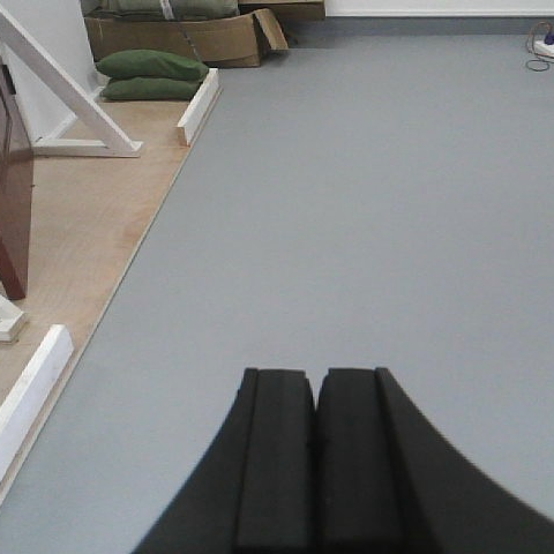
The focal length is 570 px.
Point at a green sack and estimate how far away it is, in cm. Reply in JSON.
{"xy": [125, 64], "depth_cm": 255.1}
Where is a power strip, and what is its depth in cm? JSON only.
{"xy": [543, 49], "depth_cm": 309.2}
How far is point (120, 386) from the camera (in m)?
1.28
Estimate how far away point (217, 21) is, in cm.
283.5
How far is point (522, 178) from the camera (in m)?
2.01
